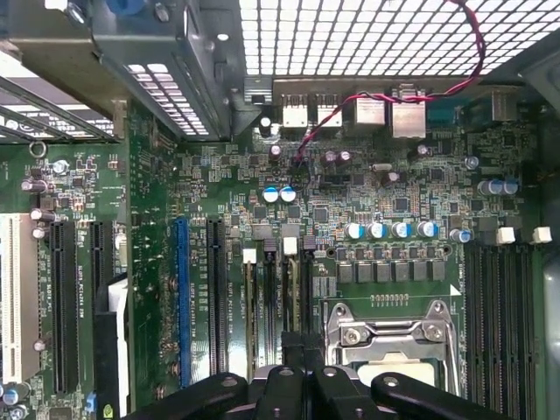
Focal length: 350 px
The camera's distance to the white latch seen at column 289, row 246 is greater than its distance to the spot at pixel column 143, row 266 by four centimetres.
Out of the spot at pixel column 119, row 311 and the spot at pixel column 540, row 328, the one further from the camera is the spot at pixel column 540, row 328.
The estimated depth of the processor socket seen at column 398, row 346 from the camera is nineteen centimetres.
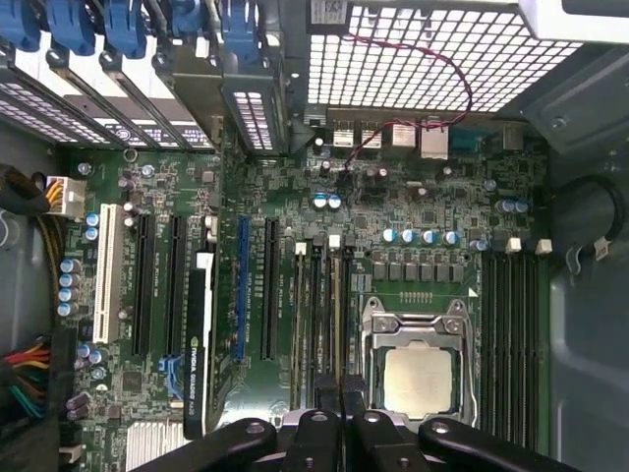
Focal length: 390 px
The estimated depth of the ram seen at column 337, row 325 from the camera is twenty-five centimetres.
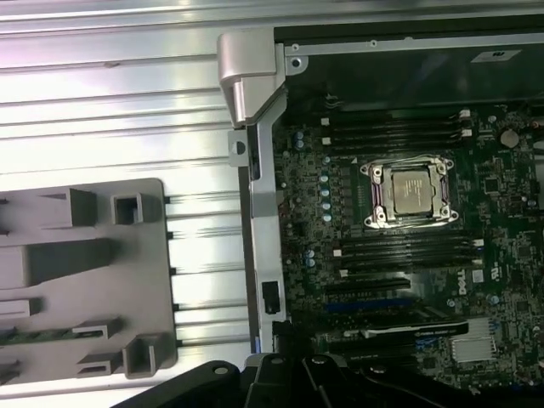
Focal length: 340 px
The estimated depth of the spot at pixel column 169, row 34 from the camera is thirty-eight centimetres.
